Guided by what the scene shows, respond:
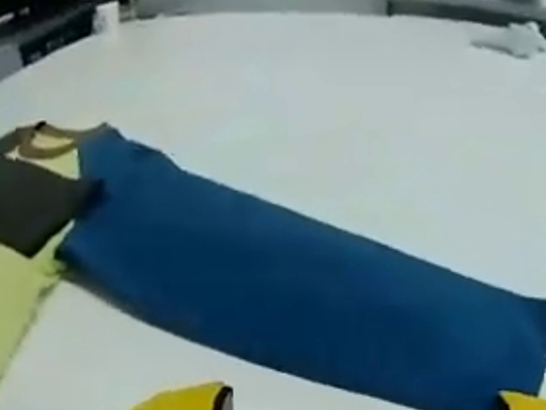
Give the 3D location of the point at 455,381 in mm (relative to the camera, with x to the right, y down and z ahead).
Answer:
(84, 85, 168)

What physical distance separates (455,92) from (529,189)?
0.22 metres

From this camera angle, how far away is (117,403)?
179 millimetres

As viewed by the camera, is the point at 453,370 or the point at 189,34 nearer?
the point at 453,370

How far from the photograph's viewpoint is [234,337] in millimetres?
207

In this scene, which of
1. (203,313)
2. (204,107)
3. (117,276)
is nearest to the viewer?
(203,313)

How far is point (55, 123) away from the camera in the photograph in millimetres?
496

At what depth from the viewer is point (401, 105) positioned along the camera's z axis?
0.43 m

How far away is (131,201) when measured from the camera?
1.032ft

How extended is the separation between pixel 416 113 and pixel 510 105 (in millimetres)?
132

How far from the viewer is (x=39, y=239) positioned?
0.28m

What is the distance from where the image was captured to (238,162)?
35.7 cm

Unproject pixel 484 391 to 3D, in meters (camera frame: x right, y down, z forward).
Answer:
(0.096, 0.089, 0.160)

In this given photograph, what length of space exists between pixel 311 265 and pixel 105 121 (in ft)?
1.16

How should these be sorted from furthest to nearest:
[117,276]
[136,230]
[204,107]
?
[204,107] → [136,230] → [117,276]

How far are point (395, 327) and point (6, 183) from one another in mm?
391

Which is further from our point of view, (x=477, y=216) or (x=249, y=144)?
(x=249, y=144)

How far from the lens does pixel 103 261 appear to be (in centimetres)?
25.6

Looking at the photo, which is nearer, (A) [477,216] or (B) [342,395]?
(B) [342,395]

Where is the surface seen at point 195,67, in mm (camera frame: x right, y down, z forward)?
(-129, -215, 620)

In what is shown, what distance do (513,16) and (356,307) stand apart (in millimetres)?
2442

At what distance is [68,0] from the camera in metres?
2.40

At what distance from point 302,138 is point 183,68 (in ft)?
1.07
